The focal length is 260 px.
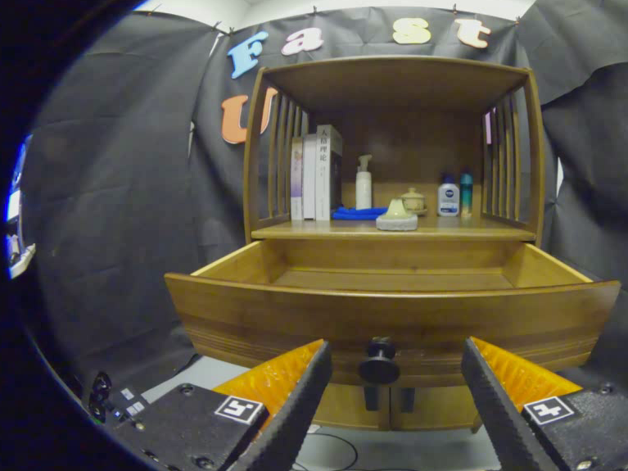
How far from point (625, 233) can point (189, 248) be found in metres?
1.784

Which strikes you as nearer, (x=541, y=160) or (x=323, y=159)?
(x=541, y=160)

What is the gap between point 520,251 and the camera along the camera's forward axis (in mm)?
353

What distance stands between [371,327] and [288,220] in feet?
1.657

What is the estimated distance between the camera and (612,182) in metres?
0.375

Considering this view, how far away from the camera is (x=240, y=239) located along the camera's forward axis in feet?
4.099

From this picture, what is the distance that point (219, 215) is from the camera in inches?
49.01

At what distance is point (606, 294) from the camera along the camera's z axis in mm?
116

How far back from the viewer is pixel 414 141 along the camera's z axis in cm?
69.0

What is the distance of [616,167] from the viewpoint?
0.343 metres

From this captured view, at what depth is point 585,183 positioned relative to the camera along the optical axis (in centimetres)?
51.5

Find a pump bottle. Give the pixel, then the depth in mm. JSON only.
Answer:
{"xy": [363, 183], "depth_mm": 715}

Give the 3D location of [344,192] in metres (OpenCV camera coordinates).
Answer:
(0.087, -0.149, 0.781)

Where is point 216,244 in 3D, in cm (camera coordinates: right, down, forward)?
(-50.6, 4.8, 127.7)

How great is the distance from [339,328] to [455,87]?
62.5 centimetres

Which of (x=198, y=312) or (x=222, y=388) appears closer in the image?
(x=222, y=388)

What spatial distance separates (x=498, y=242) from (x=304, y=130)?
2.122ft

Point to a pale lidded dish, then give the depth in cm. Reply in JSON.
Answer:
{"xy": [414, 202], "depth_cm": 64.8}

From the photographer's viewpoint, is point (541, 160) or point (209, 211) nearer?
point (541, 160)
